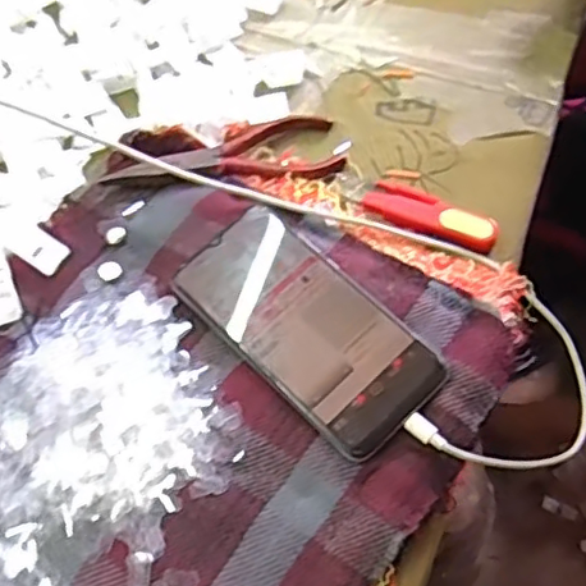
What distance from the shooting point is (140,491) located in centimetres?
38.4

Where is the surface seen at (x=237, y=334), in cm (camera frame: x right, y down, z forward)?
(-3.0, 2.5, 41.9)

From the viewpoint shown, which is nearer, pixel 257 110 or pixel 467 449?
pixel 467 449

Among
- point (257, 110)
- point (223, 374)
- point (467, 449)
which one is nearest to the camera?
point (467, 449)

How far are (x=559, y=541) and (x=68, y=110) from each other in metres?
0.895

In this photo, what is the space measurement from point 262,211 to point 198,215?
0.043m

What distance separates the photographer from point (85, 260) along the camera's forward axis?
464 mm

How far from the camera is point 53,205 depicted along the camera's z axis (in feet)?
1.628

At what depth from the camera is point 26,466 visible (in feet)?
1.307

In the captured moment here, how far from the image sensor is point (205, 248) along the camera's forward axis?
0.454 meters

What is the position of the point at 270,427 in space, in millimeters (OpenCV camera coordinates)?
(-11, 73, 394)

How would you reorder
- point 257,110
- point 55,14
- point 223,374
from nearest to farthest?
point 223,374 → point 257,110 → point 55,14

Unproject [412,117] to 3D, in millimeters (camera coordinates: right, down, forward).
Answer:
(83, -117, 508)

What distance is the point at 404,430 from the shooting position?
38.0 centimetres

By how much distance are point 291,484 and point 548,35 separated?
1.205 ft

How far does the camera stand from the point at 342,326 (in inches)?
16.12

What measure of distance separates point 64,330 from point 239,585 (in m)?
0.179

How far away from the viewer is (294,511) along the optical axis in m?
0.371

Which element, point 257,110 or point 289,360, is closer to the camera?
point 289,360

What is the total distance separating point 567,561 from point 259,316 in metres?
0.831

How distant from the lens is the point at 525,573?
1025mm

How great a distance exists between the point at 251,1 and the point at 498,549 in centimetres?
82.5

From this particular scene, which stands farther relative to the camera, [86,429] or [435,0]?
[435,0]
